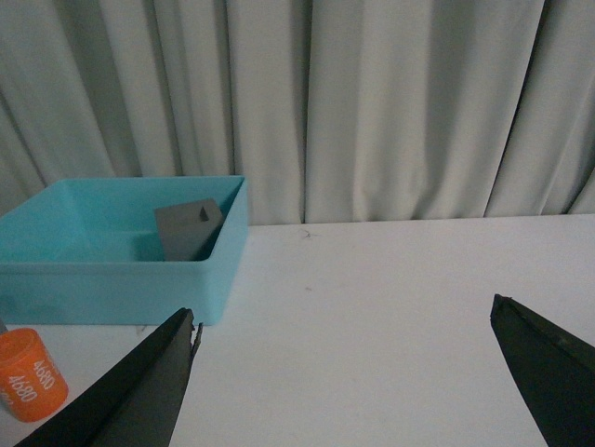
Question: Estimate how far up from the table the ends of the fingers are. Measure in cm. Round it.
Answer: Approximately 27 cm.

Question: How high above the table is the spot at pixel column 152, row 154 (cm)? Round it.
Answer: Approximately 14 cm.

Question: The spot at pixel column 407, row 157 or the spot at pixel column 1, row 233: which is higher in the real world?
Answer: The spot at pixel column 407, row 157.

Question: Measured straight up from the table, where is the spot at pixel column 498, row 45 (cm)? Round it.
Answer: Approximately 29 cm.

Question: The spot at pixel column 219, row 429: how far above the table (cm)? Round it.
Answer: Approximately 0 cm.

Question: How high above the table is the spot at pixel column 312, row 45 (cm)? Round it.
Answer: Approximately 29 cm.

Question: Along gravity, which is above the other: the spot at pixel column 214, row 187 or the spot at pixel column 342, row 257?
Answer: The spot at pixel column 214, row 187.

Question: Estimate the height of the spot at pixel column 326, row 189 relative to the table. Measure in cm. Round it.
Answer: Approximately 7 cm.

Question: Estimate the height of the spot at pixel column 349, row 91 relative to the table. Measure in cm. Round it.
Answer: Approximately 23 cm.

